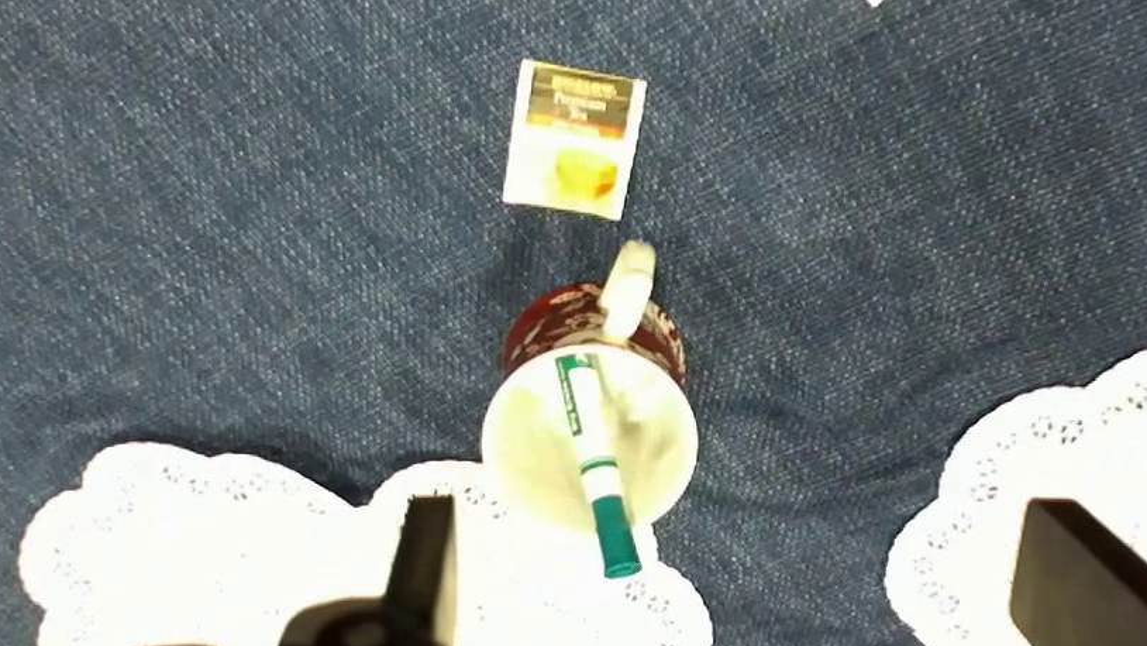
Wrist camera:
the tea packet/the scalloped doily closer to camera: tea packet
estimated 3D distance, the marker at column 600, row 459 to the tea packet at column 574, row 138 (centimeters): 15
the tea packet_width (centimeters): 6
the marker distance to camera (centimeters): 47
